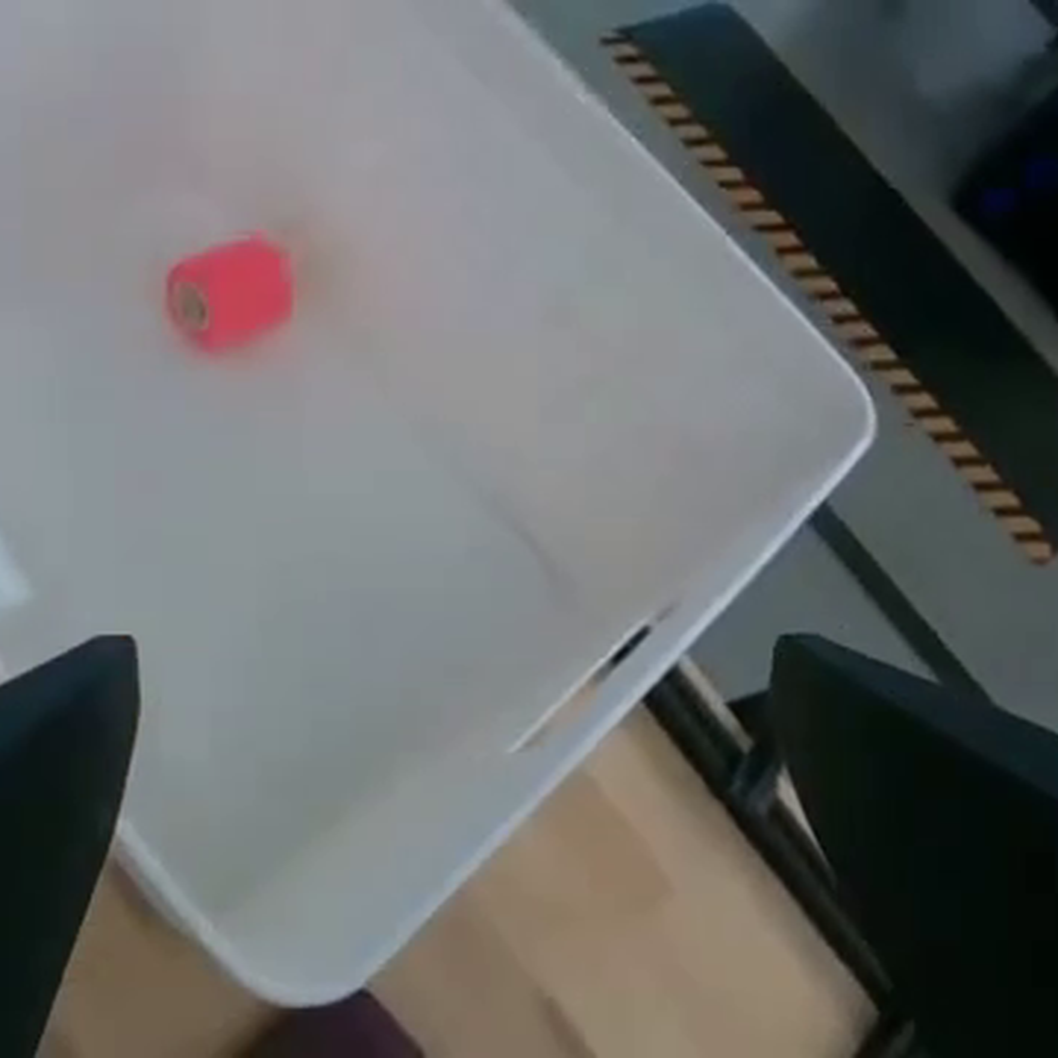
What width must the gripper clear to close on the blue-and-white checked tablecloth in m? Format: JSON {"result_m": null}
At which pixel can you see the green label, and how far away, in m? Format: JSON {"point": null, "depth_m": null}
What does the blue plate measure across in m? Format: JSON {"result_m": null}
